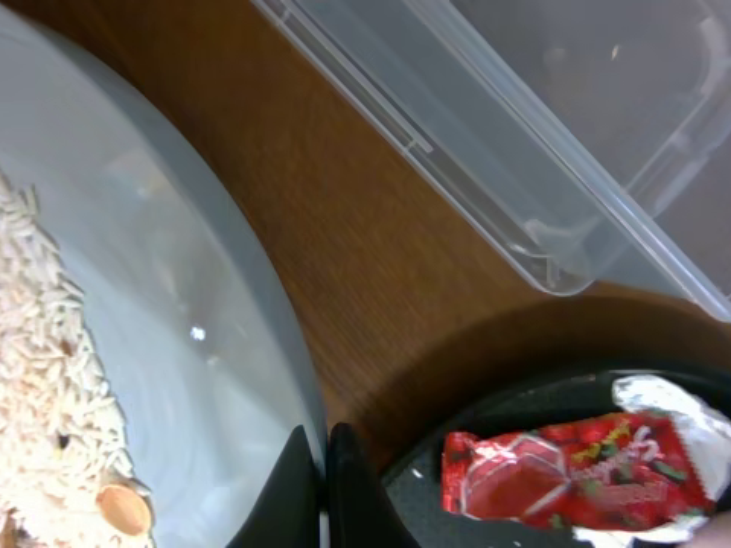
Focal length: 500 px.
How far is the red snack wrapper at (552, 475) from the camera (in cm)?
26.3
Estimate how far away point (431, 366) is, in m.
0.260
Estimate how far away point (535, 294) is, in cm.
26.6
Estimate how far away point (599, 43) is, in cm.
25.7
